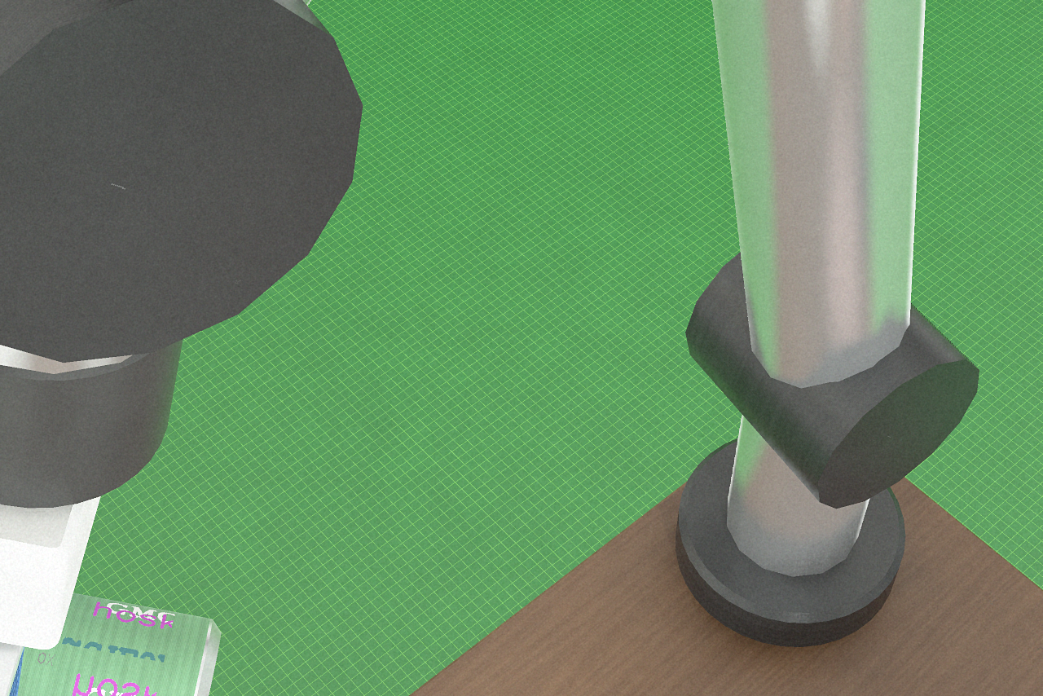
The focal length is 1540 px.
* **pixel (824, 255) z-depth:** 60.2 cm
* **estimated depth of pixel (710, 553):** 83.6 cm
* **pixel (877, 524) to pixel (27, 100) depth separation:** 56.3 cm
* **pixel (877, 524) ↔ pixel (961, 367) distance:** 17.4 cm
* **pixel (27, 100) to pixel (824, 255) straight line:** 38.2 cm
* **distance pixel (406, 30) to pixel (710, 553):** 161.0 cm
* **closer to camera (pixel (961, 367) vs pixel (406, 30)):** pixel (961, 367)
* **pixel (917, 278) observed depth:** 199.2 cm
